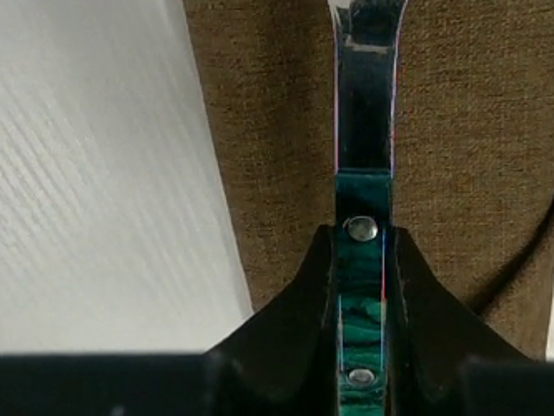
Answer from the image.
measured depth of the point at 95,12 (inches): 6.3
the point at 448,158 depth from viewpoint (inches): 6.3
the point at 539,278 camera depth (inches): 7.1
